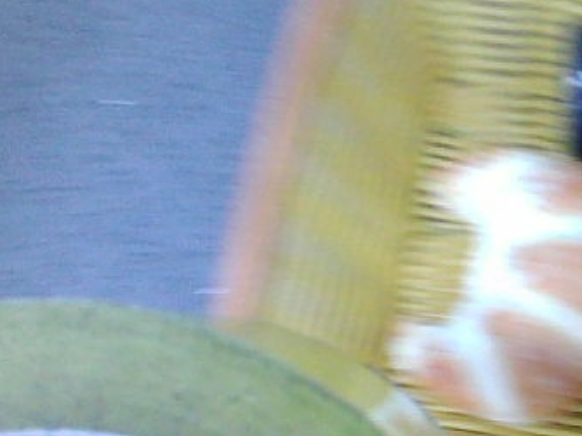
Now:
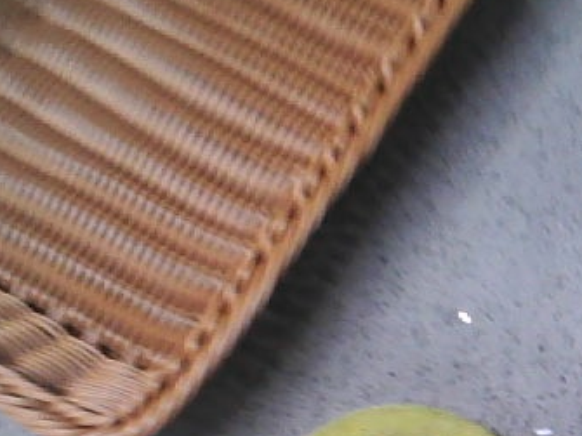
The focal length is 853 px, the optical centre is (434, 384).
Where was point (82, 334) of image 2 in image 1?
out of view
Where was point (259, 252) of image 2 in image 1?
out of view
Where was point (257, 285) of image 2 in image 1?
out of view
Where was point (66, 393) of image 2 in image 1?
out of view
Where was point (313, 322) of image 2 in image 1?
out of view
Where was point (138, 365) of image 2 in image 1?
out of view
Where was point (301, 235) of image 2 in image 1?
out of view
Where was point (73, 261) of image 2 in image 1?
out of view
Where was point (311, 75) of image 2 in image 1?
out of view
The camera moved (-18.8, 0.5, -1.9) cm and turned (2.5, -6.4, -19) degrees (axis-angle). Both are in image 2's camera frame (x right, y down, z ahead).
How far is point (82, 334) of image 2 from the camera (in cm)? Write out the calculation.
Same point in image 1: out of view, so can't triangulate
Depth ≈ 37.4 cm
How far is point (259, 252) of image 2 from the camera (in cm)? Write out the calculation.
Same point in image 1: out of view, so can't triangulate
Depth ≈ 32.3 cm
